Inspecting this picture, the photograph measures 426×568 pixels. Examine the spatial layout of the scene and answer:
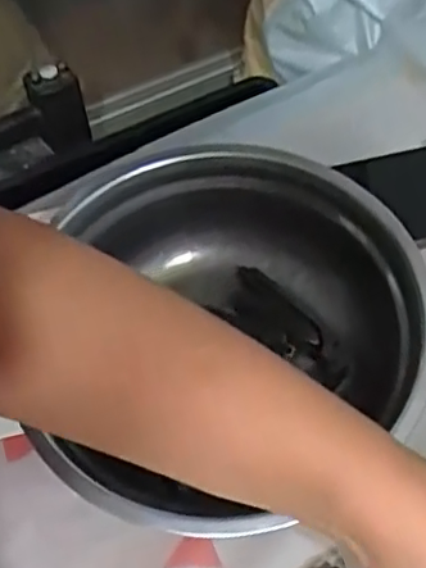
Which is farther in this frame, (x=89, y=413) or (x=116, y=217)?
(x=116, y=217)

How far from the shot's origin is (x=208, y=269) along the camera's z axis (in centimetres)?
43.0

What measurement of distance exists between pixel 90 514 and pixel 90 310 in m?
0.153

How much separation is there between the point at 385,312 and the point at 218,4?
105.5 cm

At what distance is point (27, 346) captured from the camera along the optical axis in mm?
247

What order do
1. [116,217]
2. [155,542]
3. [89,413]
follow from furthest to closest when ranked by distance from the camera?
[116,217] → [155,542] → [89,413]

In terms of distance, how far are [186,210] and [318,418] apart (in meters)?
0.205

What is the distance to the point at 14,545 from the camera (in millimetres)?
360

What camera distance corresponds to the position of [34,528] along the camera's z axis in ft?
1.199

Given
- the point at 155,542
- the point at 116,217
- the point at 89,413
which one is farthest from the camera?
the point at 116,217

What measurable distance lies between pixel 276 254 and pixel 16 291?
20.6 centimetres

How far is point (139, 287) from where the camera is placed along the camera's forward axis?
260mm

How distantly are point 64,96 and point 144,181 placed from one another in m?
0.800

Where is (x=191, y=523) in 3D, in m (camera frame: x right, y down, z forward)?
(-0.009, 0.102, 0.308)

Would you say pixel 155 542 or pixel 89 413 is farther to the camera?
pixel 155 542

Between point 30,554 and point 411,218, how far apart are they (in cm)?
32.9

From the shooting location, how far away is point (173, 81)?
1.320m

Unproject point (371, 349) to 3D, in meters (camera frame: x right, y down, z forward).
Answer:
(0.083, 0.035, 0.381)

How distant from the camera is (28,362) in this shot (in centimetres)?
24.8

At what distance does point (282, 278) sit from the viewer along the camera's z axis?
1.416 ft

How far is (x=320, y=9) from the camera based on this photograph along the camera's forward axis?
3.513 feet

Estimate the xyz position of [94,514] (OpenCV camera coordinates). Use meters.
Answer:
(-0.059, 0.115, 0.363)
